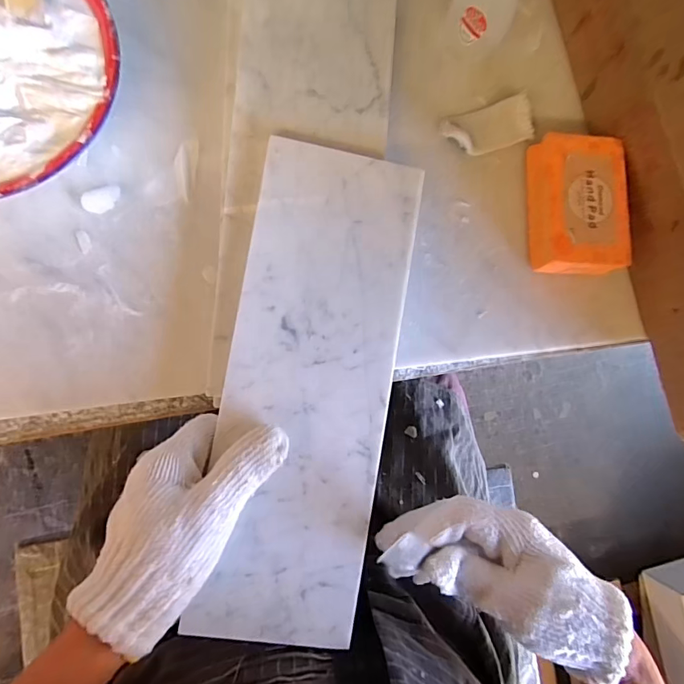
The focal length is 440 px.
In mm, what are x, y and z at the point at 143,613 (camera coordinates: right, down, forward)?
(-95, 130, 210)

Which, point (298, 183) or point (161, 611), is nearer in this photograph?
point (161, 611)

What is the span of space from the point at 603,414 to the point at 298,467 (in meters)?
1.103

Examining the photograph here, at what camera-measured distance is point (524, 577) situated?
25.4 centimetres

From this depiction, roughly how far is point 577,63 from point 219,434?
378mm

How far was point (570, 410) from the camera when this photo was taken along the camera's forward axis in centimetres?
114.2

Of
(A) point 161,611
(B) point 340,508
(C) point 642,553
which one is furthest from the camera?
(C) point 642,553

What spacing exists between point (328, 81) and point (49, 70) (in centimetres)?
16.5

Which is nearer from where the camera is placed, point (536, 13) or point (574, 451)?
point (536, 13)

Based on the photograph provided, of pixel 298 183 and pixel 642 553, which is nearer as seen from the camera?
pixel 298 183

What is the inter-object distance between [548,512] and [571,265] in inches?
39.32

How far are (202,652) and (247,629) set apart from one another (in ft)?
0.111

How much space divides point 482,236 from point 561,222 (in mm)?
52

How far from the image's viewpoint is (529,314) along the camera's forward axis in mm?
326

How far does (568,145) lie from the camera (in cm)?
30.6

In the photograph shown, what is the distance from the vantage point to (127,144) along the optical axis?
0.295 m

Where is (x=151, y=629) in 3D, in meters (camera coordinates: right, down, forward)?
(-0.092, 0.139, 0.212)

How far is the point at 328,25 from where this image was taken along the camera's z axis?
301mm

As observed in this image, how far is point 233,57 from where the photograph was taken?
0.977ft

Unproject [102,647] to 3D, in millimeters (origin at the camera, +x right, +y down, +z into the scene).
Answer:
(-112, 142, 204)

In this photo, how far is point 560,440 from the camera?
3.703ft

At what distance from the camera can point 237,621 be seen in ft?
0.844

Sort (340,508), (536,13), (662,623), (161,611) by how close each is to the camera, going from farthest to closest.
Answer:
(662,623) > (536,13) > (340,508) > (161,611)
